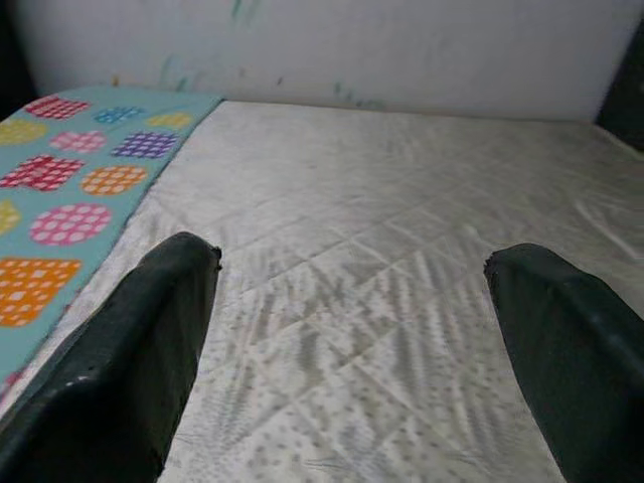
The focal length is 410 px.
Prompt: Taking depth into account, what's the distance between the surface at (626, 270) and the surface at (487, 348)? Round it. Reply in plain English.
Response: 36 cm

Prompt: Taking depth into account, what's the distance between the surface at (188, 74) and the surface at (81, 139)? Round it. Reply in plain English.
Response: 44 cm

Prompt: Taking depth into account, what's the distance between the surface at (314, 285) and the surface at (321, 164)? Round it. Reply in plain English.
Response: 42 cm

